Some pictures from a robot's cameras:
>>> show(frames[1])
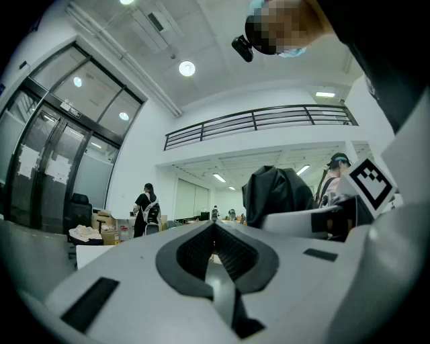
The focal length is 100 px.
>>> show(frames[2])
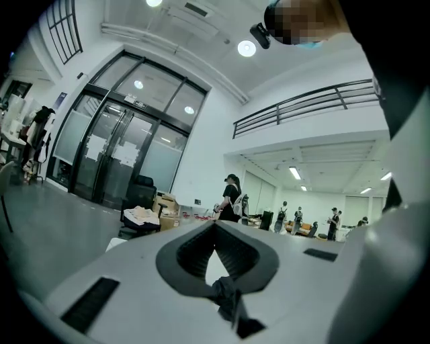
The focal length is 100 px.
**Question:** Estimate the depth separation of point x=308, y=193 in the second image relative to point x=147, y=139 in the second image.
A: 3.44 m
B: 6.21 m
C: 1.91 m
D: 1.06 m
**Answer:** C

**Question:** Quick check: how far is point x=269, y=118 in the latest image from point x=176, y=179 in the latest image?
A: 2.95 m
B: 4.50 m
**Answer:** A

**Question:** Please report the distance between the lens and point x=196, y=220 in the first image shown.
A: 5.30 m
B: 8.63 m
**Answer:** A

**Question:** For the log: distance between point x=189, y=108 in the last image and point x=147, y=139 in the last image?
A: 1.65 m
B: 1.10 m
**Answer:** A

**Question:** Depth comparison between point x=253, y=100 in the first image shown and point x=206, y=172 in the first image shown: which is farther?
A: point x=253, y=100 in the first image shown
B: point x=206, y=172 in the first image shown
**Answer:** B

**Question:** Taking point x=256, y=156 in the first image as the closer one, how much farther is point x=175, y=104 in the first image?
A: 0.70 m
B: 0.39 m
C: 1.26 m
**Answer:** A

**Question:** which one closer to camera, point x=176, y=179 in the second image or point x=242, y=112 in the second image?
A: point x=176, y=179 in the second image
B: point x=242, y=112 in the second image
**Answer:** A

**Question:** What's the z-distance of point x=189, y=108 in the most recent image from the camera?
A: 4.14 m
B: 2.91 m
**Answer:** B

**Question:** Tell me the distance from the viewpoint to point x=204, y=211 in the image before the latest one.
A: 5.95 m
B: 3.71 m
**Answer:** A

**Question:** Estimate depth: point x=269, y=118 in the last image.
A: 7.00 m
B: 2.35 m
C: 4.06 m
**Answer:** B

